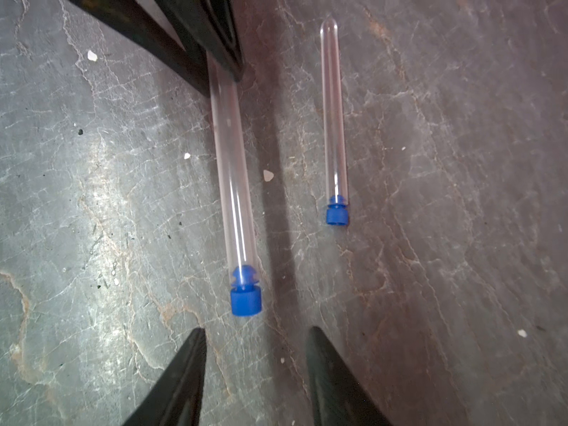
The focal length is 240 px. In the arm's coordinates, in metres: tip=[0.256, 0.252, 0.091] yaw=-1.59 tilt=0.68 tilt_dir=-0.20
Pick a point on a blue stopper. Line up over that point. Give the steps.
Blue stopper: at (246, 293)
Where the gripper would land: (238, 308)
Error right in the picture: about -0.001 m
Error up in the picture: about 0.017 m
Picture right, in the arm's axes = (cos(yaw), sin(yaw)) = (cos(-1.59), sin(-1.59)) = (-0.019, -1.000)
Picture up, in the arm's axes = (-sin(yaw), cos(yaw)) = (1.000, -0.019)
Move = error right * picture right + error up * picture up = -0.001 * (-0.019, -1.000) + 0.017 * (1.000, -0.019) = (0.017, 0.001) m
New position = tip + move = (0.256, 0.252) + (0.017, 0.001) = (0.273, 0.253) m
Distance to move = sqrt(0.017^2 + 0.001^2) = 0.017 m
Lined up already (within 0.02 m)? 0.017 < 0.02, so yes
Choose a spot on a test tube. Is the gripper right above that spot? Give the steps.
Test tube: at (333, 127)
Where the gripper would land: (238, 308)
Error right in the picture: about 0.074 m
Error up in the picture: about 0.131 m
Picture right, in the arm's axes = (cos(yaw), sin(yaw)) = (cos(-1.59), sin(-1.59)) = (-0.019, -1.000)
Picture up, in the arm's axes = (-sin(yaw), cos(yaw)) = (1.000, -0.019)
Move = error right * picture right + error up * picture up = 0.074 * (-0.019, -1.000) + 0.131 * (1.000, -0.019) = (0.130, -0.076) m
New position = tip + move = (0.256, 0.252) + (0.130, -0.076) = (0.386, 0.176) m
Distance to move = sqrt(0.130^2 + (-0.076)^2) = 0.151 m
Lined up (within 0.02 m)? 0.151 >= 0.02, so no
